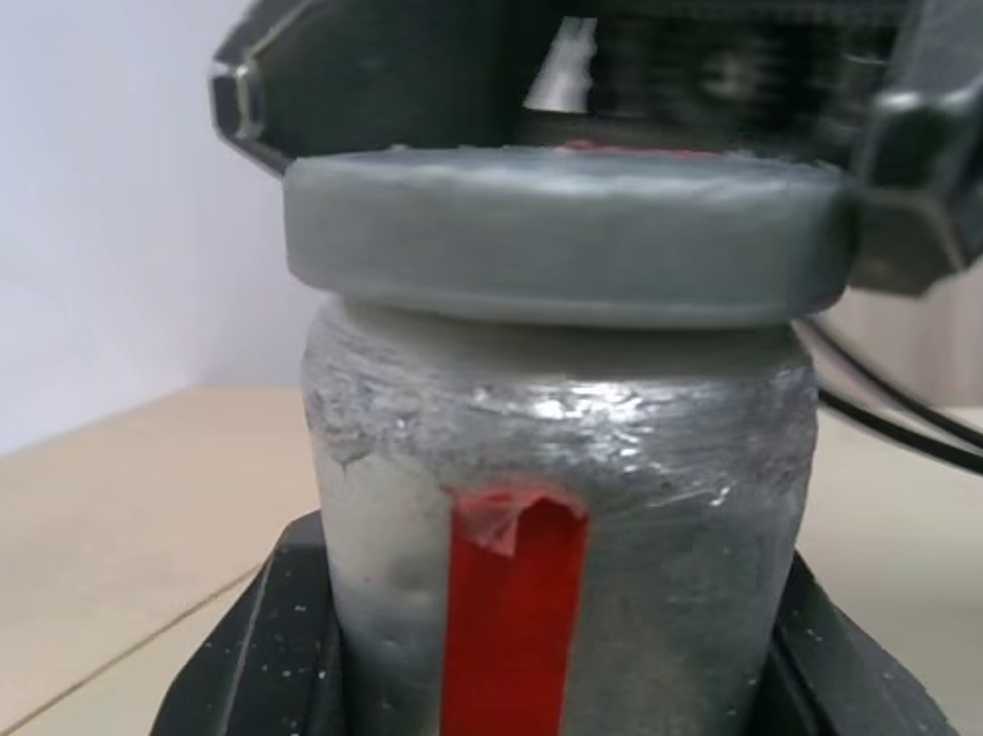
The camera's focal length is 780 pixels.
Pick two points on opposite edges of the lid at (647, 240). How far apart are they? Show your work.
Actual span ≈ 4.2 cm
Edge pixels: (285, 224), (846, 249)
Apparent span = sqrt((846 - 285)^2 + (249 - 224)^2) = 562 px
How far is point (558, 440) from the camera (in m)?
0.06
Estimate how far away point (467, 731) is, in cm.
6.1
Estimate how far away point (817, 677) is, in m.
0.06
